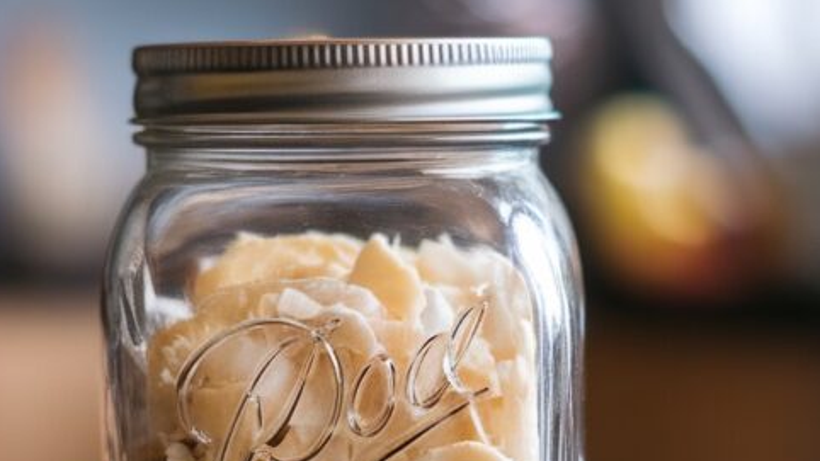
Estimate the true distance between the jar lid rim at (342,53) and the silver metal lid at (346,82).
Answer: 0.5 cm
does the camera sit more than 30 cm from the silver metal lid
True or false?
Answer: true
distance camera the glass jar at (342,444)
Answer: 62.2 cm
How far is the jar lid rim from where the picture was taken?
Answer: 62.1 cm
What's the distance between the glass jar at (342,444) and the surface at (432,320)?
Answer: 2.8 cm
